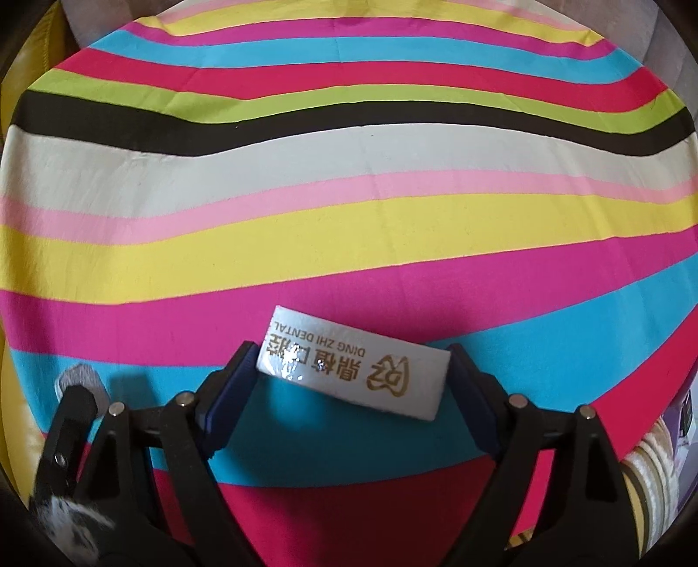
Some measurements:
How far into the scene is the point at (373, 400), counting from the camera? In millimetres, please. 96 millimetres
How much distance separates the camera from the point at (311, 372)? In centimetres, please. 10.1 centimetres
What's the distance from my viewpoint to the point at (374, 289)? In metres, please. 0.135 metres
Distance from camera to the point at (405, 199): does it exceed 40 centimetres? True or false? false
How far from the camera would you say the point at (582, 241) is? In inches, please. 5.7 inches
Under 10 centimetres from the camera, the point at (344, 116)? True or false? false
